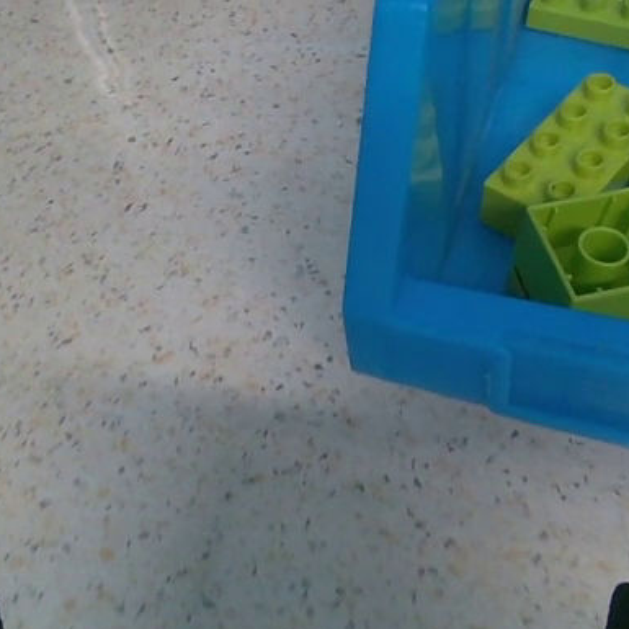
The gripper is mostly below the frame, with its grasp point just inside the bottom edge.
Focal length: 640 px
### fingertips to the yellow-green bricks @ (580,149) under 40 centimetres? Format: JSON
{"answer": true}

